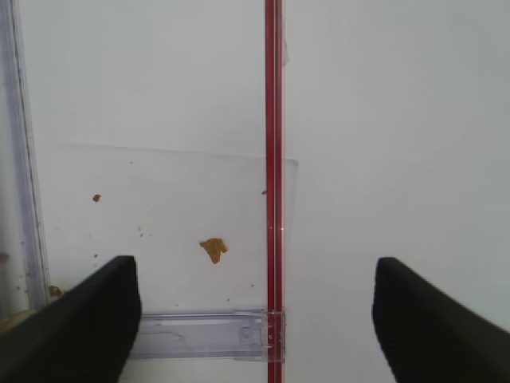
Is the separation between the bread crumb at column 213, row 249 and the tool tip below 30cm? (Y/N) Y
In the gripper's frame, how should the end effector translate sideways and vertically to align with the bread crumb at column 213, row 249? left 2.9cm, down 6.9cm
